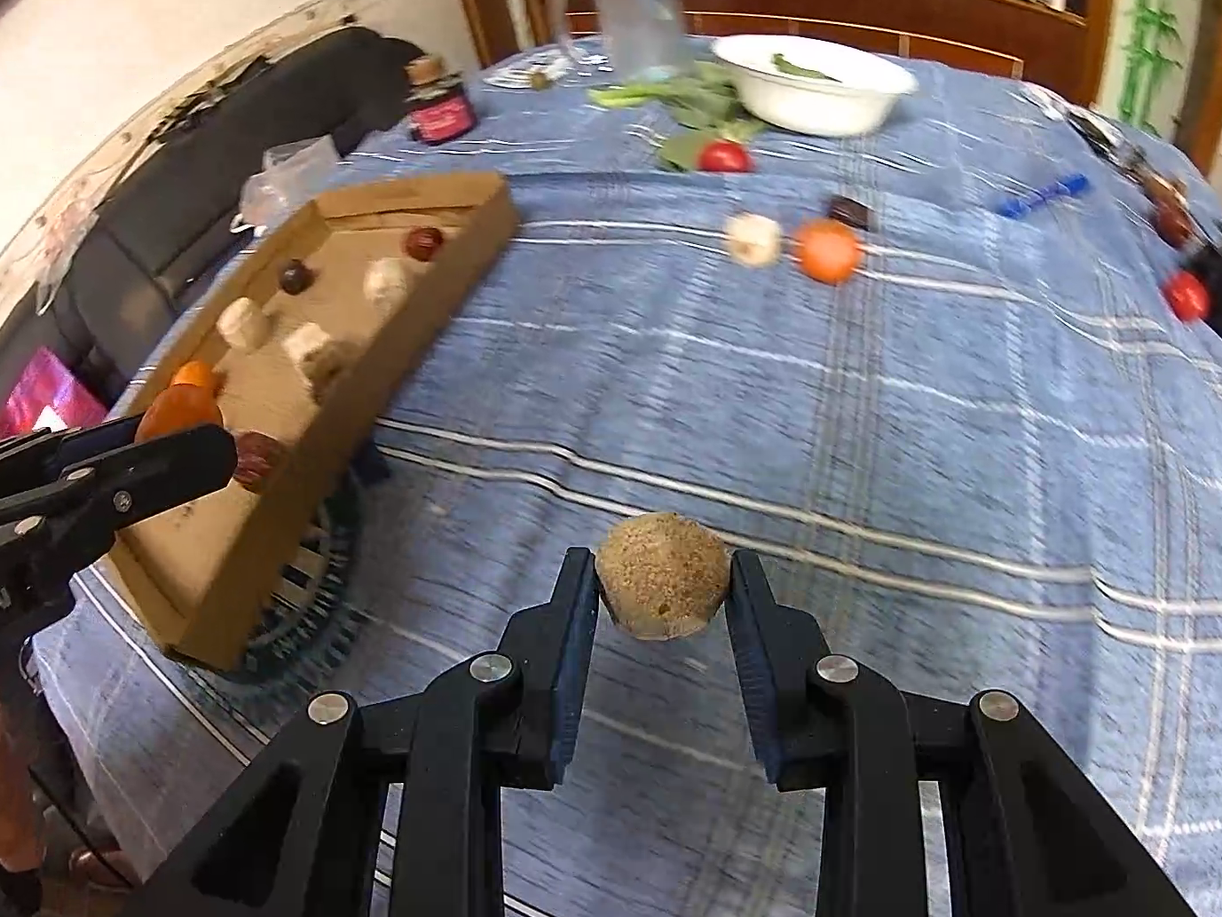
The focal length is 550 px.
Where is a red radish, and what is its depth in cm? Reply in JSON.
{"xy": [723, 155], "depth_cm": 30.3}
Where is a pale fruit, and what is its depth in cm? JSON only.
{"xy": [752, 240], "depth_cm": 25.8}
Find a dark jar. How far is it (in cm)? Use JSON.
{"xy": [439, 106], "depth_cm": 42.1}
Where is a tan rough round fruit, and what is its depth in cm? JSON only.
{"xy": [662, 583], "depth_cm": 10.5}
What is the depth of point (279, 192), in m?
0.659
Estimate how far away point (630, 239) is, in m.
0.291
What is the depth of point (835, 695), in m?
0.070
